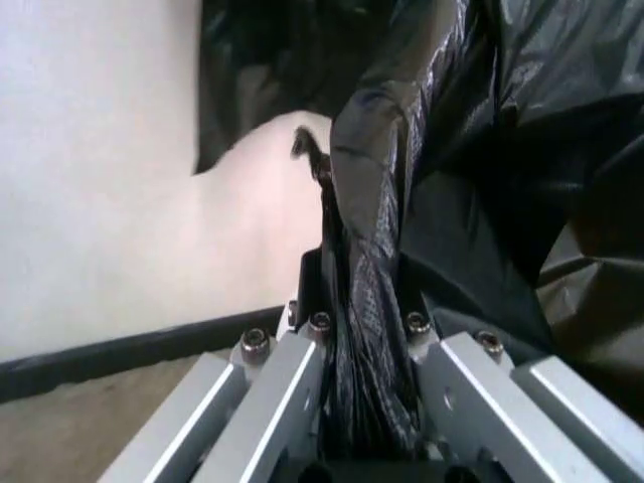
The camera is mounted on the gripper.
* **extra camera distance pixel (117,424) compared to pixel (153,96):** 115 mm
